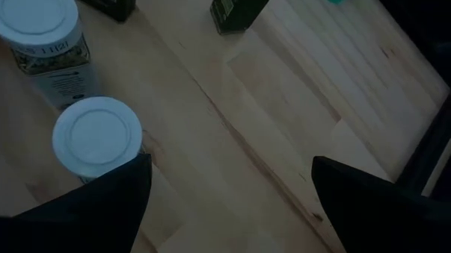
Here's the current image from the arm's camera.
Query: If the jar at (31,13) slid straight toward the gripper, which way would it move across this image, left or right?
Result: right
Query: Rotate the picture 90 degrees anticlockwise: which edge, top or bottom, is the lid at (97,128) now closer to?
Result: bottom
